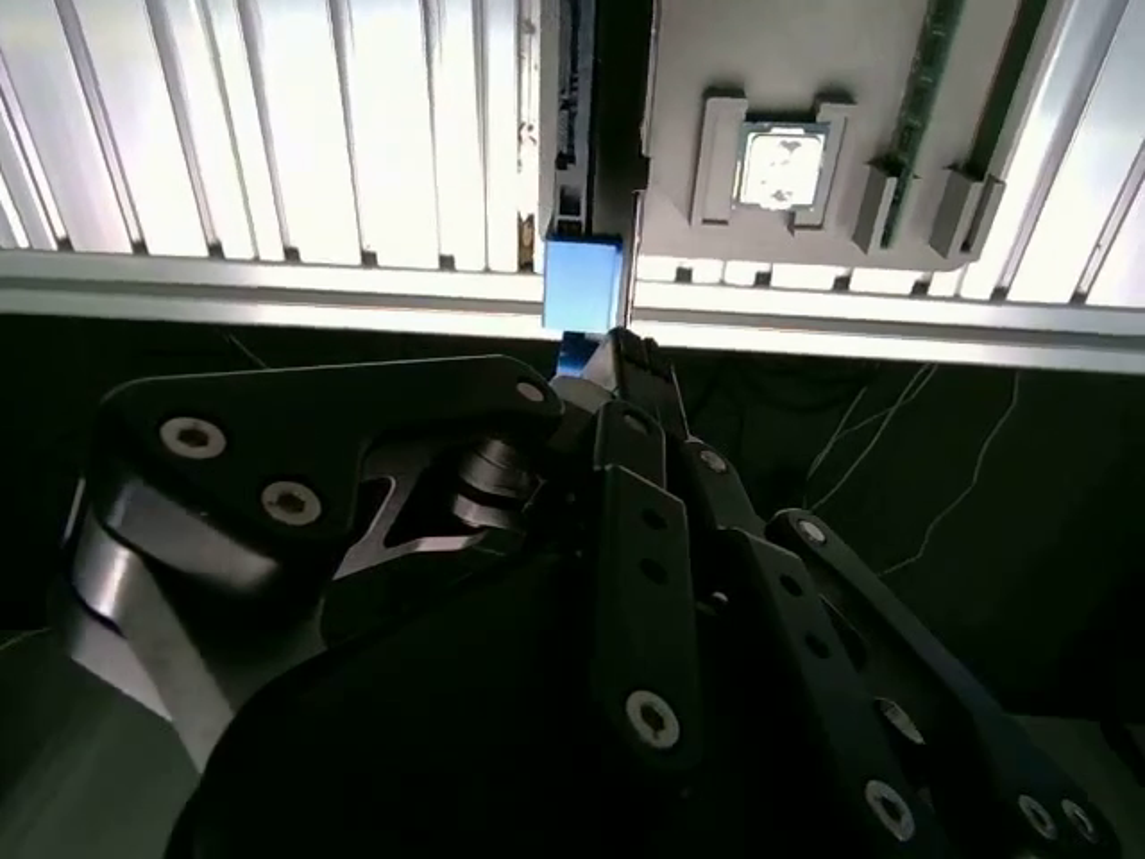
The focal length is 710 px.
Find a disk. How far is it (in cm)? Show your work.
Location: (584, 281)
Opposite edges: (580, 331), (583, 238)
Size in the image = sqrt((583 - 580)^2 + (331 - 238)^2) = 93 px
Physical size: about 2.6 cm
Distance = focal length * physical size / size in the image = 710 * 2.6 / 93 = 19.8 cm
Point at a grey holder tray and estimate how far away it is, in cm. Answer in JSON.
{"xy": [752, 224], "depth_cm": 32.9}
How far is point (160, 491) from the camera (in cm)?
6.9
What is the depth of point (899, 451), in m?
1.437
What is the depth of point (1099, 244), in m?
0.339
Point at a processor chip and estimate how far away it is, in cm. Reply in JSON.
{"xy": [782, 167], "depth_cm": 30.6}
